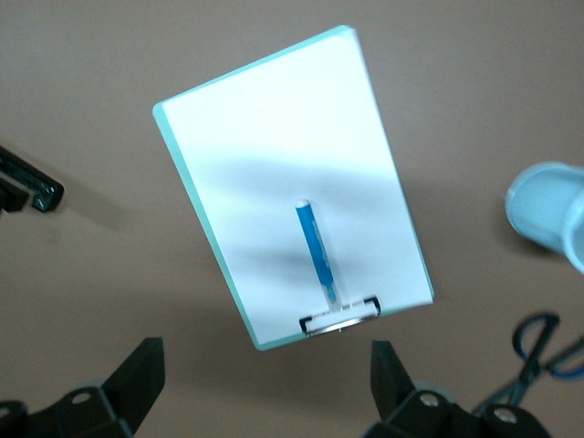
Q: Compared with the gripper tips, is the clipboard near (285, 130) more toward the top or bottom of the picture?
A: top
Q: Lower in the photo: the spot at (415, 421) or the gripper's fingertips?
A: the spot at (415, 421)
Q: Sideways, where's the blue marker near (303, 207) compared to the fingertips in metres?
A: right by 0.023
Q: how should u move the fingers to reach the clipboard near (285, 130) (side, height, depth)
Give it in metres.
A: right by 0.003, up by 0.130 and forward by 0.222
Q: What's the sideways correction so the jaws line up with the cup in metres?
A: right by 0.237
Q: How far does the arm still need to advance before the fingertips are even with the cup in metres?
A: 0.156
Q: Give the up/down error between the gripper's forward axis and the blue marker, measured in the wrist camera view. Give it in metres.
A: up by 0.048
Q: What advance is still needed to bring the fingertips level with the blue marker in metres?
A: 0.223
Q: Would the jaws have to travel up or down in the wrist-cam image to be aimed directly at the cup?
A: up
